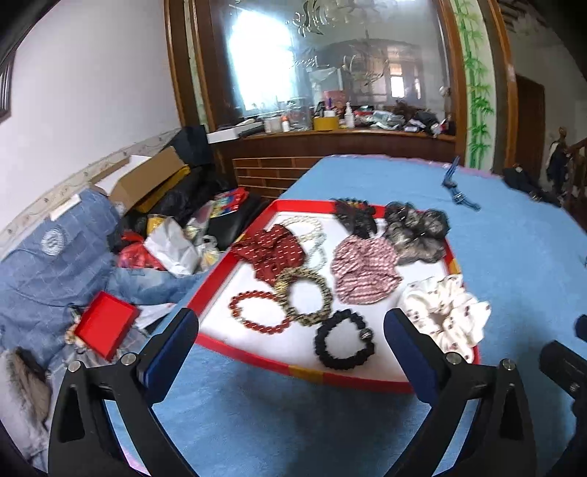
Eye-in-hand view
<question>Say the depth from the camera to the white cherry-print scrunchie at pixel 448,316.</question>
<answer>139 mm.</answer>
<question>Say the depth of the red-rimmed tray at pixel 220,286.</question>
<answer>247 mm.</answer>
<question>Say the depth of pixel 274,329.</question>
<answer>196 mm.</answer>
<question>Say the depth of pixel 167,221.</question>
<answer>757 mm.</answer>
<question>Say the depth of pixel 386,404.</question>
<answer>130 mm.</answer>
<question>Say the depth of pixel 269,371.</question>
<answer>170 mm.</answer>
